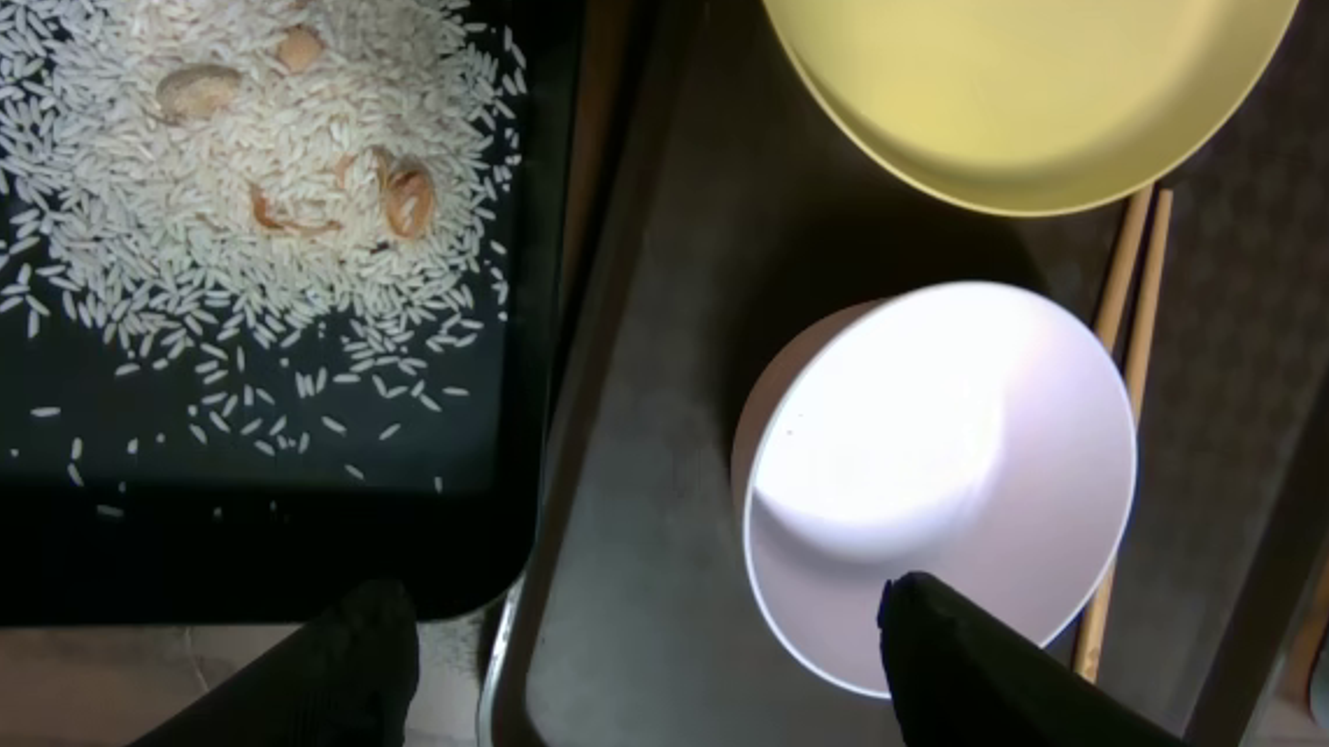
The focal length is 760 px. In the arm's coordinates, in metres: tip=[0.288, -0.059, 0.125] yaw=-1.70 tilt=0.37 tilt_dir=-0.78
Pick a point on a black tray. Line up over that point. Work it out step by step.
Black tray: pixel (252, 534)
Where the gripper would land: (546, 413)
Gap right in the image: about -0.079 m
Gap up in the image: about -0.036 m
Image right, in the arm's axes = (cos(yaw), sin(yaw)) = (cos(-1.70), sin(-1.70)) = (-0.129, -0.992)
Image up, in the arm's axes = (-sin(yaw), cos(yaw)) = (0.992, -0.129)
Move = gap right * image right + gap up * image up = -0.079 * (-0.129, -0.992) + (-0.036) * (0.992, -0.129) = (-0.026, 0.083) m
Target = tip + move = (0.288, -0.059) + (-0.026, 0.083) = (0.262, 0.024) m
Distance to move = sqrt((-0.026)^2 + 0.083^2) = 0.087 m
Lined up before the move (within 0.02 m)? 0.087 >= 0.02, so no
